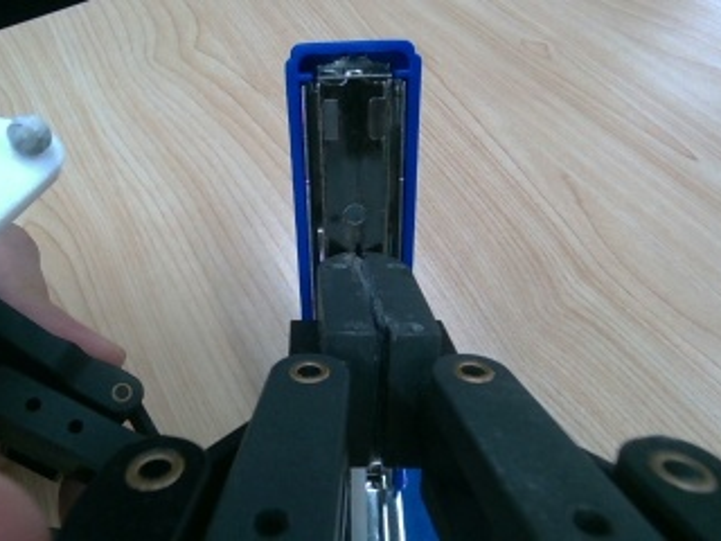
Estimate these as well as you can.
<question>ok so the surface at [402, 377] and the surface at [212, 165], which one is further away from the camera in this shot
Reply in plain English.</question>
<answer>Looks like the surface at [212, 165].</answer>
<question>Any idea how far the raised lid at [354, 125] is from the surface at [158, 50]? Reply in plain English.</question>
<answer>Estimated: 24.3cm.</answer>
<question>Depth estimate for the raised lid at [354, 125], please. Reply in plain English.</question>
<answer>Depth: 9.8cm.</answer>
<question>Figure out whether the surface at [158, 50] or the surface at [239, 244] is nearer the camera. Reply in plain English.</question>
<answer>The surface at [239, 244] sits closer.</answer>
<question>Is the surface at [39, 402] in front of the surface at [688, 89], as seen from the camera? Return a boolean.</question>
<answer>True</answer>
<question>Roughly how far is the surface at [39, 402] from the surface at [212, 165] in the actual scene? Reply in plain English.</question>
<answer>The distance is about 15.5cm.</answer>
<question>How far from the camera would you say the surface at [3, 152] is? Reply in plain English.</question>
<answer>Around 6.5cm.</answer>
